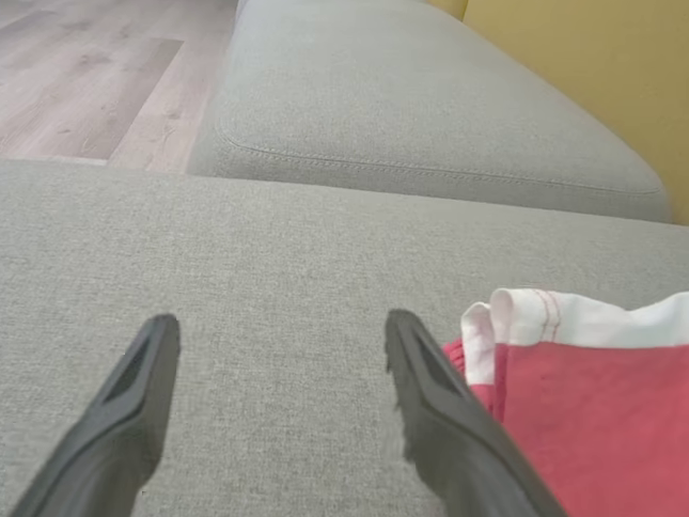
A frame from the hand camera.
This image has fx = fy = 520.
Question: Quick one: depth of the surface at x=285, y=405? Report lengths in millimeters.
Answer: I'd say 211 millimeters.

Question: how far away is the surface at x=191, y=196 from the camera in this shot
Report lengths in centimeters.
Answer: The depth is 36.7 centimeters.

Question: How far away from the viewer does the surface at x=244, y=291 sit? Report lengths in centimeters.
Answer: Roughly 26.8 centimeters.

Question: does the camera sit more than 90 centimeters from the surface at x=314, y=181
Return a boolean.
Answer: False

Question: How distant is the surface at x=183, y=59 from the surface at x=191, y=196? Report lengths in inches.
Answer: It's about 71.4 inches.

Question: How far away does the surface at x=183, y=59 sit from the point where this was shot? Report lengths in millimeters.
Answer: About 1955 millimeters.

